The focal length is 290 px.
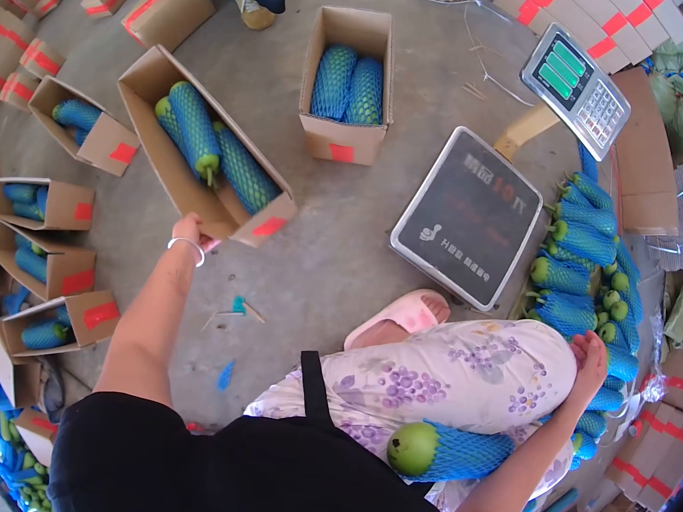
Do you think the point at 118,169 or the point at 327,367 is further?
the point at 118,169

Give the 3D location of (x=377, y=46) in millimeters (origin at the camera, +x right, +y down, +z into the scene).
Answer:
(84, -418, 469)

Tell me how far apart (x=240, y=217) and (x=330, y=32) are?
1.528ft

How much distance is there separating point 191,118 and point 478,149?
25.72 inches

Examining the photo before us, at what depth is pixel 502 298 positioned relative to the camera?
26.23 inches

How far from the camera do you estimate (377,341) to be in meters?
0.615

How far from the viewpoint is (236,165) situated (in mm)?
566

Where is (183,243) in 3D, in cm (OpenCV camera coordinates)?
(-25.1, -1.8, 41.3)

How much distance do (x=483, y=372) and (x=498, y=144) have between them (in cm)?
57.0

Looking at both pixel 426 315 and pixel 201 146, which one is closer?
pixel 201 146

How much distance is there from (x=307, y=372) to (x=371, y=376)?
0.326 feet

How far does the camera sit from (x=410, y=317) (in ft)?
2.006

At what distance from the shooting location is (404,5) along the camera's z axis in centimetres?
62.5

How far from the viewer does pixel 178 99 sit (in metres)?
0.519

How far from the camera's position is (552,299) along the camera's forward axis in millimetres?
569

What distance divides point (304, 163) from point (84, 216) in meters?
0.706

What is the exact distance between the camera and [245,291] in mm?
653

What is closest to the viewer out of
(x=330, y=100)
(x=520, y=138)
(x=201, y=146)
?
(x=330, y=100)

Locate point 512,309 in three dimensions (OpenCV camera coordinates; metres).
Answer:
(0.463, 0.150, 0.675)

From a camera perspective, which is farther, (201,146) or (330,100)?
(201,146)

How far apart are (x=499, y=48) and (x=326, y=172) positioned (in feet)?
2.505

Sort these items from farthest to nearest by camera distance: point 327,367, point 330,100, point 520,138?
point 520,138, point 330,100, point 327,367

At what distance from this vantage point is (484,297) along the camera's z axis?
0.590 m
